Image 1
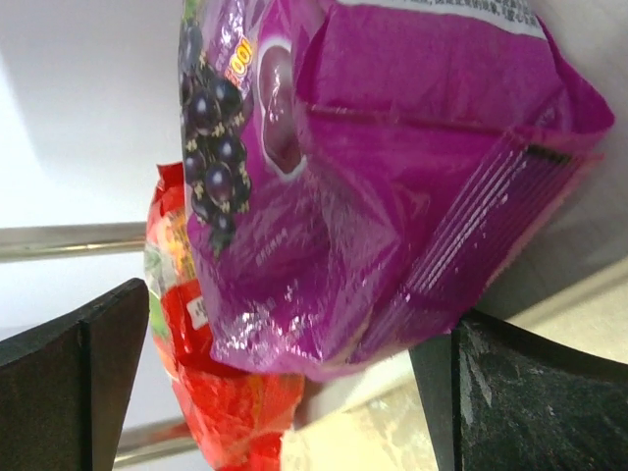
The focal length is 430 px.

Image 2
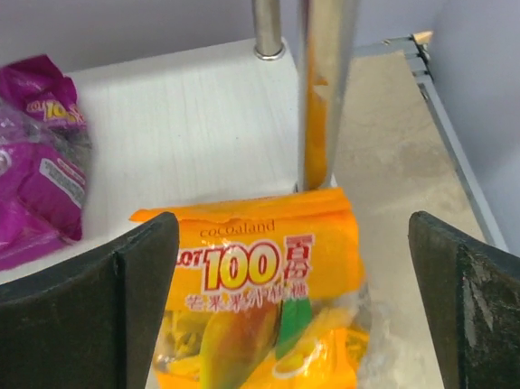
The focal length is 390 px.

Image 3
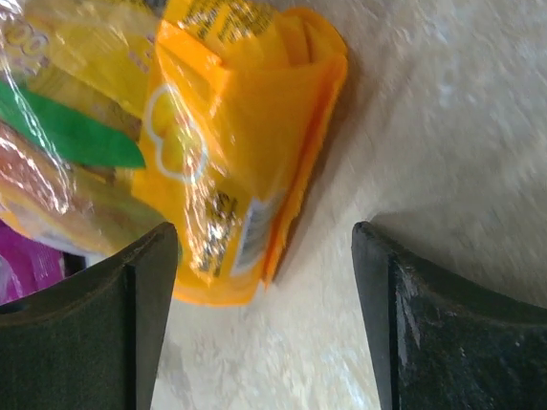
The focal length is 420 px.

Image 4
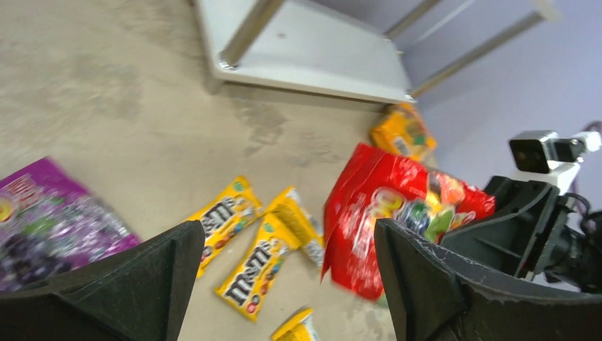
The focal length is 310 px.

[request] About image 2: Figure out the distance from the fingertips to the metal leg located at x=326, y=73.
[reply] 7.1cm
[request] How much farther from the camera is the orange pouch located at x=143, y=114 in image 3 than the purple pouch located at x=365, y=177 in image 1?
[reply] 5.7cm
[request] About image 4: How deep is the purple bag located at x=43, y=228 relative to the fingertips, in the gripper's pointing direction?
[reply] 4.6cm
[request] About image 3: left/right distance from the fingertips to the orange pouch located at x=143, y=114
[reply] left: 3.8cm
